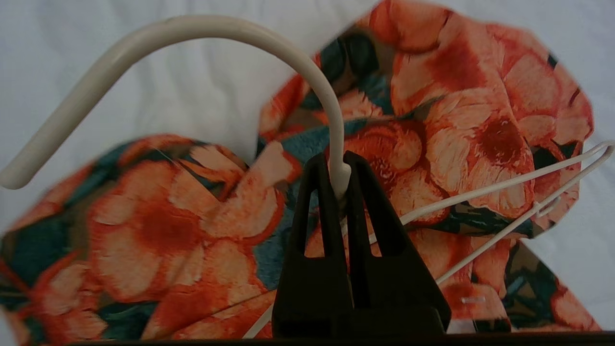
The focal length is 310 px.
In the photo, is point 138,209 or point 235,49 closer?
point 138,209

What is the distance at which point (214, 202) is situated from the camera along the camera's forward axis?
22.3 cm

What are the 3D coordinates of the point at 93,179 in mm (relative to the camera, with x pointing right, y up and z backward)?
(-149, 0, -216)

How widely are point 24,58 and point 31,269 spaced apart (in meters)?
0.181

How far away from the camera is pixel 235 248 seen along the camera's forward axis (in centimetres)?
21.7

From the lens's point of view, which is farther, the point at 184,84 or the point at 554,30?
the point at 554,30

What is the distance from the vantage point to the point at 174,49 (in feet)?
0.901

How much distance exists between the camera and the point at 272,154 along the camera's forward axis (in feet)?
0.736

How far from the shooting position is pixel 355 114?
0.772 feet

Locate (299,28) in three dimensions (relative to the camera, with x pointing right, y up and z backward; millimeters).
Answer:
(-8, 139, -286)

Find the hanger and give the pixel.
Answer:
(216, 23)

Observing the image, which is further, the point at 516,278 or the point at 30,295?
the point at 516,278

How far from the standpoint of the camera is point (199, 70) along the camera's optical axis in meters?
0.276

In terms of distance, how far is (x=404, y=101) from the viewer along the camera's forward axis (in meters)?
0.238

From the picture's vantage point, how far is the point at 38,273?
0.202 m

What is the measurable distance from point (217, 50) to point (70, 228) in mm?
181

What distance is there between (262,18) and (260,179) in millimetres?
159
